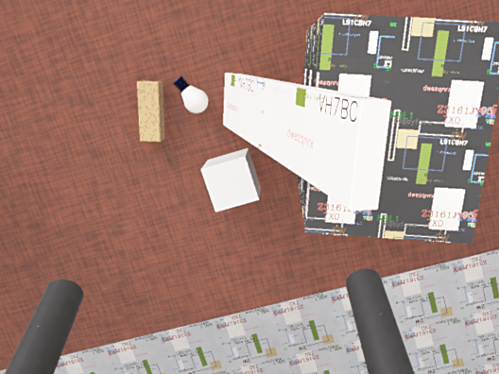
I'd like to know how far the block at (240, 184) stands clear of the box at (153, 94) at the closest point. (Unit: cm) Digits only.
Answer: 5
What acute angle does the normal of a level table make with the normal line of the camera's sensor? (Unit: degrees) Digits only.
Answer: 16
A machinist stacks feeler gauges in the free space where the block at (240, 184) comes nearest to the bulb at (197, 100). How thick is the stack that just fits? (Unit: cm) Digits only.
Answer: 5
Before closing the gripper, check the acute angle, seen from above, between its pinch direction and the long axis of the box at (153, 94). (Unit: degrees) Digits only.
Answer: 88
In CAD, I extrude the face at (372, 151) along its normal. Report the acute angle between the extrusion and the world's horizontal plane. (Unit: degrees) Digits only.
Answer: 70
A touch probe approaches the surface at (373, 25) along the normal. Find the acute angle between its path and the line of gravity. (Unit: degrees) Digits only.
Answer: 0
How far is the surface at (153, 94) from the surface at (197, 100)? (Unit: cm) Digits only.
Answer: 4
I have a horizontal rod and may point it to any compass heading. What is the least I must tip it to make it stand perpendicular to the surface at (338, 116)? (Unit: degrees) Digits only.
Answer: 20
